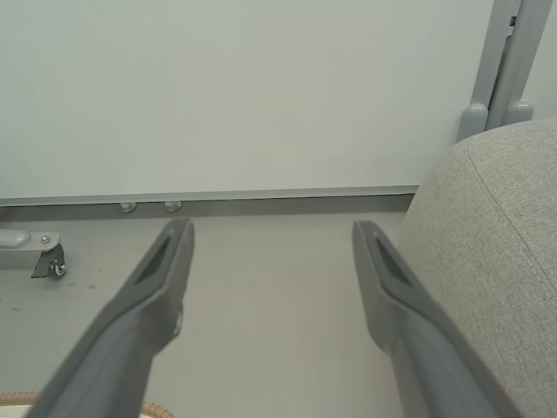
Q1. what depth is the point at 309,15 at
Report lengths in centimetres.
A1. 55.8

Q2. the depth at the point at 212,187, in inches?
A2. 29.8

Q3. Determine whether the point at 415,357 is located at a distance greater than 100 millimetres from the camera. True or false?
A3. False.

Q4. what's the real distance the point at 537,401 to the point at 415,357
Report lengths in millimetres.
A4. 221

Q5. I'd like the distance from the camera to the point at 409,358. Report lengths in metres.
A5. 0.073

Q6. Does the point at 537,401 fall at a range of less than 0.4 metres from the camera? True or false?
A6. True.

